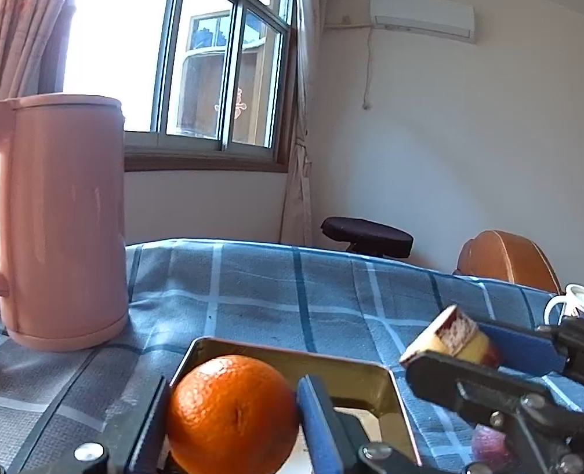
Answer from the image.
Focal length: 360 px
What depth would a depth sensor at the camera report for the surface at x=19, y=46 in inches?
23.3 inches

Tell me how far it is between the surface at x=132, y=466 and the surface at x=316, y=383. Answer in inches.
2.5 inches

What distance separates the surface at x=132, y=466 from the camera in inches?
2.4 inches

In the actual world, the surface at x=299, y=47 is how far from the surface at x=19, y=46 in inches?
76.4 inches

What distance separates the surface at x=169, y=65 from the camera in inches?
53.0 inches

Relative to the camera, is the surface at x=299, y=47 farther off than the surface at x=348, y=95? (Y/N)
N

